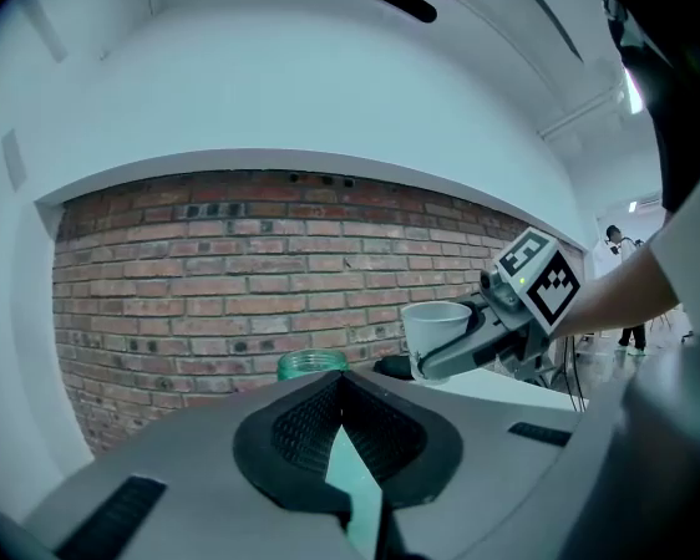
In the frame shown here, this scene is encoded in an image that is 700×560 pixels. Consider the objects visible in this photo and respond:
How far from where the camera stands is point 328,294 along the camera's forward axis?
567 mm

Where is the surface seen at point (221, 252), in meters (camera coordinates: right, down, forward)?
(-0.372, -0.082, 0.475)

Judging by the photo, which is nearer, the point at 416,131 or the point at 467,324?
the point at 467,324

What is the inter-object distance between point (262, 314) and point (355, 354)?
0.312 m

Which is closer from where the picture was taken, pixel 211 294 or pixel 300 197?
pixel 211 294

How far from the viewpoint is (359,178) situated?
25.14 inches

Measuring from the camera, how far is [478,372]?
0.520 metres

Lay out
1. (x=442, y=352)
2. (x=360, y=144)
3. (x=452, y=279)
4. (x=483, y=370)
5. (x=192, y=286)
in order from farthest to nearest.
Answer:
(x=452, y=279) > (x=483, y=370) > (x=360, y=144) > (x=192, y=286) > (x=442, y=352)

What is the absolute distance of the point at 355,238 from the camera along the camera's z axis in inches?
24.15

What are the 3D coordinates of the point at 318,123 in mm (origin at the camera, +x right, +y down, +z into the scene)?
(-88, -456, 452)

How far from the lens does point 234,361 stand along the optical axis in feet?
1.514

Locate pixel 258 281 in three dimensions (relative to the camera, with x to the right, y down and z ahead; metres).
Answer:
(-0.261, 0.005, 0.504)

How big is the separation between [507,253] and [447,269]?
0.600 m

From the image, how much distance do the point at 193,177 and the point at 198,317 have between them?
0.449 m

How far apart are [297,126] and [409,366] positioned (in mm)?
770

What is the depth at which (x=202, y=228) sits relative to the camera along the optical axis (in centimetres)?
46.0

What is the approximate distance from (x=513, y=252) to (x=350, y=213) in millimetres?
516

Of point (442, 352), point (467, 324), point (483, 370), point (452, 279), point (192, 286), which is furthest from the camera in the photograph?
point (452, 279)

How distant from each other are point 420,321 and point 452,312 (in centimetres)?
6.7

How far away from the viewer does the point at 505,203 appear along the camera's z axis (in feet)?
2.469

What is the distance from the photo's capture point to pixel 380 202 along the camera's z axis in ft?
2.157

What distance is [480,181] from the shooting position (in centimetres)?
67.3

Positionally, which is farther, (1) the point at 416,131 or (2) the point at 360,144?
(1) the point at 416,131
